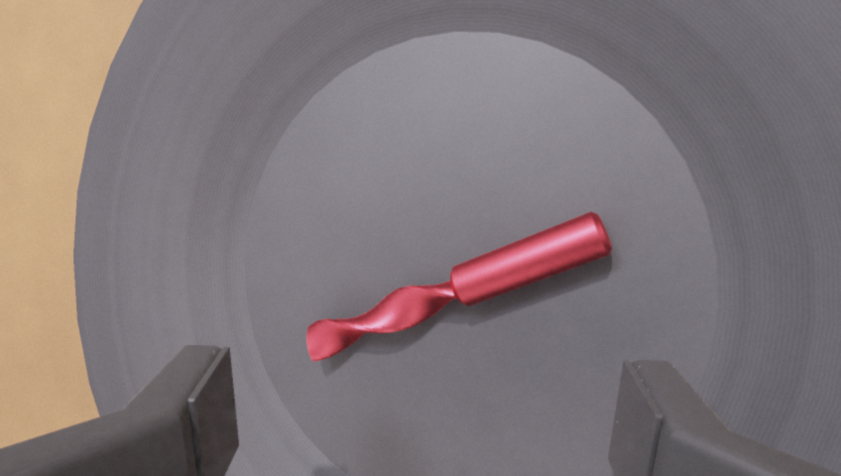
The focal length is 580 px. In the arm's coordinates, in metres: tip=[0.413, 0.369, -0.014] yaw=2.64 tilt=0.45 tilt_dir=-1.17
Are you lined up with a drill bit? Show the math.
Drill bit: pixel (470, 283)
Where the gripper would land: (477, 357)
Offset right in the image ≈ 0.001 m
Offset up in the image ≈ 0.020 m
Image right, in the arm's axes = (cos(yaw), sin(yaw)) = (cos(2.64), sin(2.64)) = (-0.877, 0.481)
Image up, in the arm's axes = (-sin(yaw), cos(yaw)) = (-0.481, -0.877)
Move = offset right * image right + offset up * image up = 0.001 * (-0.877, 0.481) + 0.020 * (-0.481, -0.877) = (-0.010, -0.017) m
New position = tip + move = (0.413, 0.369) + (-0.010, -0.017) = (0.403, 0.352) m
Distance to move = sqrt((-0.010)^2 + (-0.017)^2) = 0.01972 m
Lined up (within 0.02 m)? 0.01972 < 0.02, so yes
